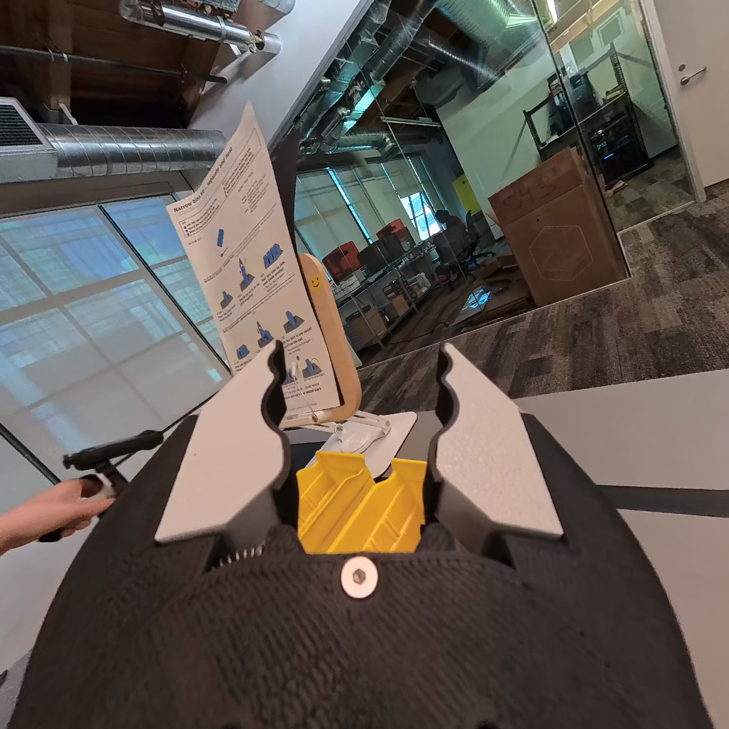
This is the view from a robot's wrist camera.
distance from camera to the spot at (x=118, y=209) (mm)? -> 2952 mm
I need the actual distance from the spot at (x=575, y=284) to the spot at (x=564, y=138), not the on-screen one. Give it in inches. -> 175.3 in
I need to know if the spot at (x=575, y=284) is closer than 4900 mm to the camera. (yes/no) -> Yes
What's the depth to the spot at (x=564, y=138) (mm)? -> 4977 mm
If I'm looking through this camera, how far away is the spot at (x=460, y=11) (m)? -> 3.358 m
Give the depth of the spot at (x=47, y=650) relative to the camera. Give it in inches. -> 1.8 in
